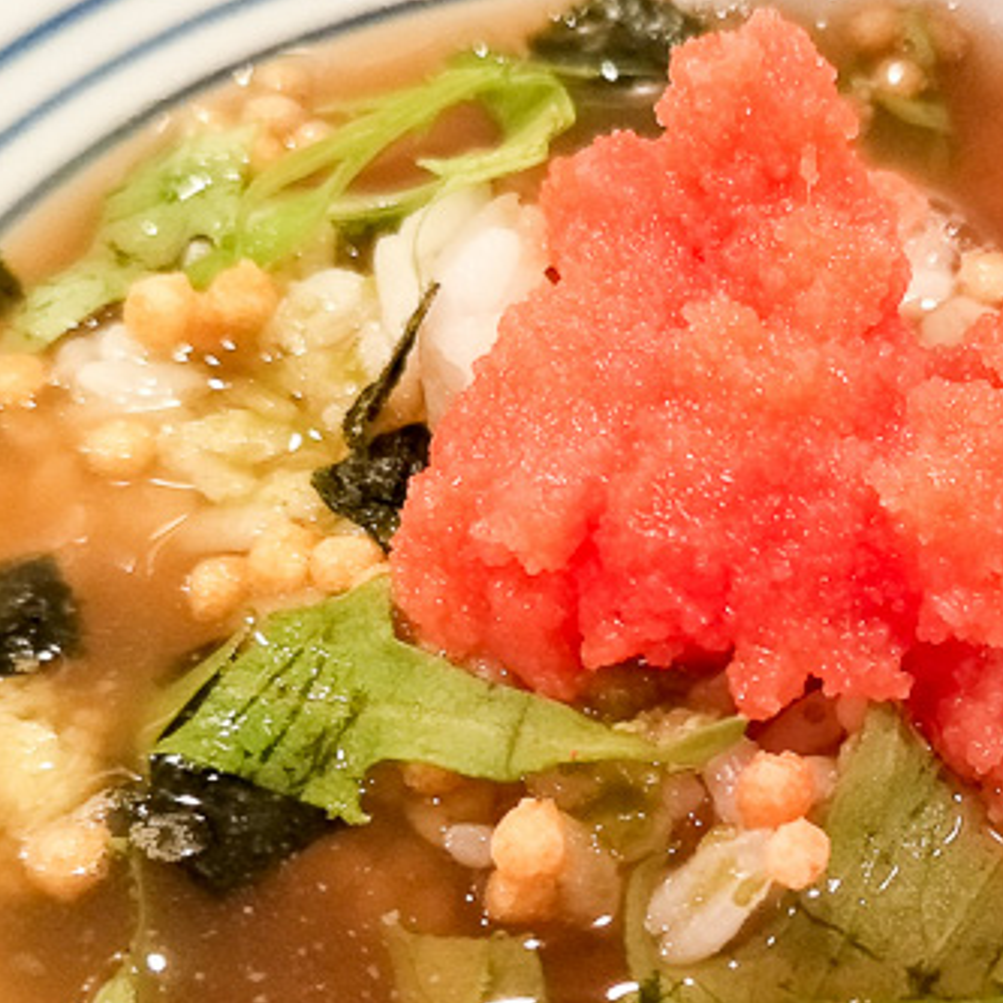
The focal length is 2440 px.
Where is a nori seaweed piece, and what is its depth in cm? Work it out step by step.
Pixel: (378, 453)
Endpoints: (356, 525), (429, 287)
Size in pixels = √((429 - 356)² + (525 - 287)²) = 249 px
True size ≈ 1.9 cm
Depth = focal length · true size / size in pixels = 2440 · 1.9 / 249 = 18.6 cm
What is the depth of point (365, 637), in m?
0.170
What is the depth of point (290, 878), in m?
0.170
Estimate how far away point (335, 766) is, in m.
0.168
